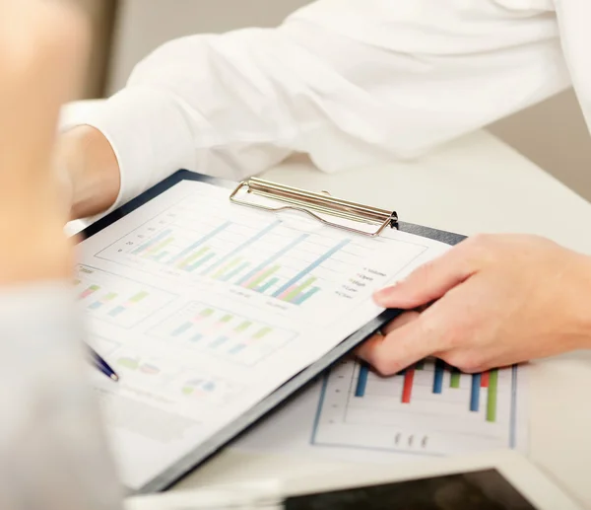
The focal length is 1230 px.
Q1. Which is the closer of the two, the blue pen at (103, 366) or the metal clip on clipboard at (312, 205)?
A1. blue pen

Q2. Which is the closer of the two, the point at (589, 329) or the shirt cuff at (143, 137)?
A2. point at (589, 329)

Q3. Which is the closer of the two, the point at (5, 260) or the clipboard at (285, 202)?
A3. point at (5, 260)

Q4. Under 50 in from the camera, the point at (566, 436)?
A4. Yes

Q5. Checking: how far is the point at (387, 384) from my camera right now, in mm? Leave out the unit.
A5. 791

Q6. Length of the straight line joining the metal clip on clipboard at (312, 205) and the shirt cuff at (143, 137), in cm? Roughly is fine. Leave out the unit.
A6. 16

